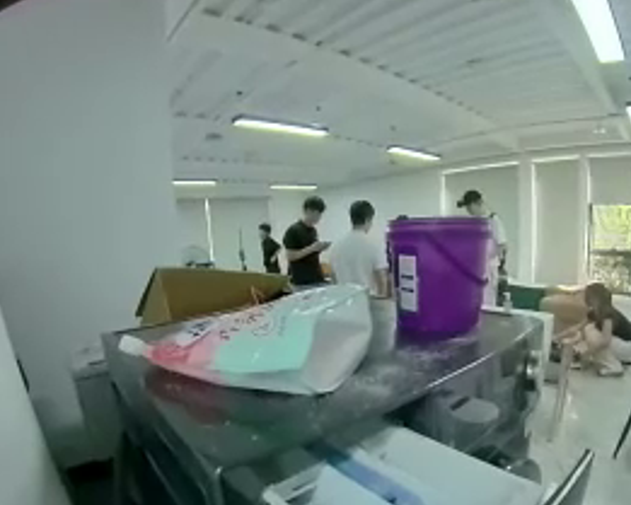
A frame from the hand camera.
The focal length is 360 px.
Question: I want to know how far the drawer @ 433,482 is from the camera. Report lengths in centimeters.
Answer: 23cm.

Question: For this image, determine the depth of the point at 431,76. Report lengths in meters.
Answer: 3.06m.

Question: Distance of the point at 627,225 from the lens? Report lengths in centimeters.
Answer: 365cm.

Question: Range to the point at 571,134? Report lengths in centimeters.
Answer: 386cm.

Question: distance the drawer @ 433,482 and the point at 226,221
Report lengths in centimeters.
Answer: 444cm.

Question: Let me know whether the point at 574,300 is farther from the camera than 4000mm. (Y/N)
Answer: N.

